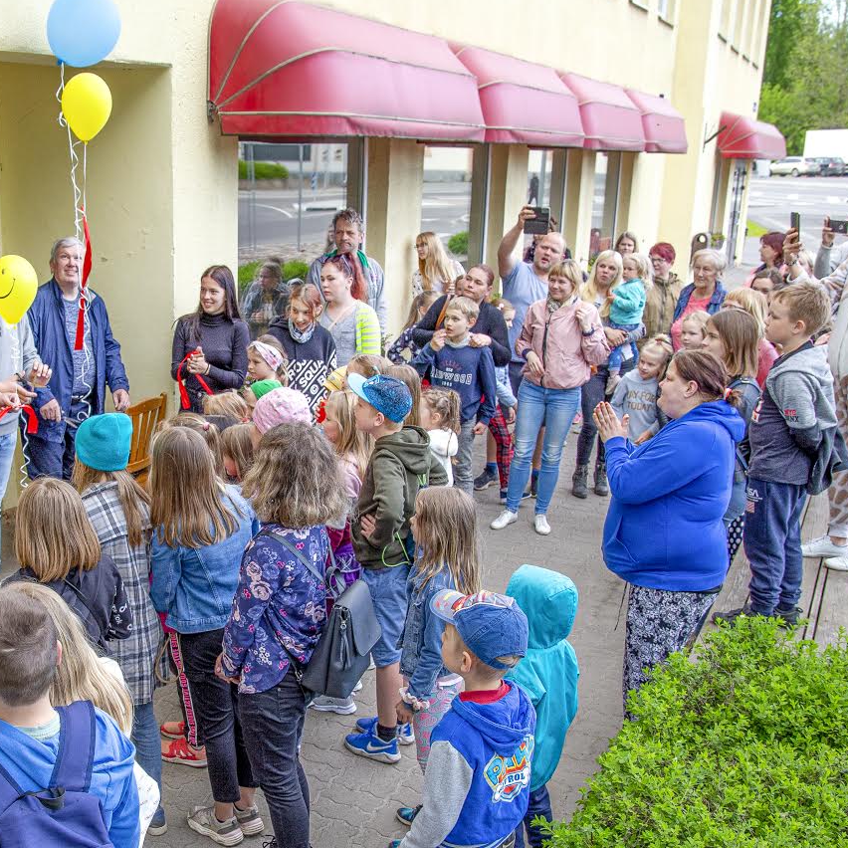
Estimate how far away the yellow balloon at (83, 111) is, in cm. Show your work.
Opposite edges: (84, 72), (84, 143)
True size ≈ 37.0 cm
Size in pixels = 143 − 72 = 71 px
Focal length ≈ 980 px
Depth = focal length × true size ÷ size in pixels = 980 × 37.0 ÷ 71 = 510.7 cm
